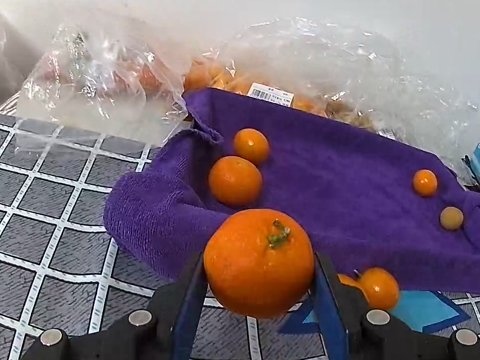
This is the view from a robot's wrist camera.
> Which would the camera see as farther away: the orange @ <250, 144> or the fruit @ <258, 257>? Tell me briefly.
The more distant is the orange.
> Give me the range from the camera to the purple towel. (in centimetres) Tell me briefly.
Approximately 30.8 cm.
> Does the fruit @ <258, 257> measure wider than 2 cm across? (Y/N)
Y.
